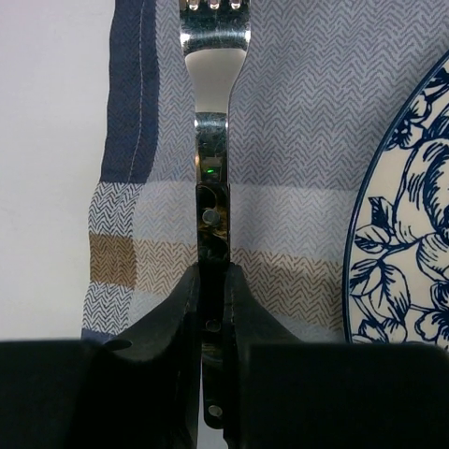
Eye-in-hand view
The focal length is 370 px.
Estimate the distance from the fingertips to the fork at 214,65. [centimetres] 7.7 centimetres.
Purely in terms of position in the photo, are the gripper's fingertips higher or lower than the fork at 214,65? Lower.
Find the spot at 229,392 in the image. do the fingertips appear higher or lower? Higher.
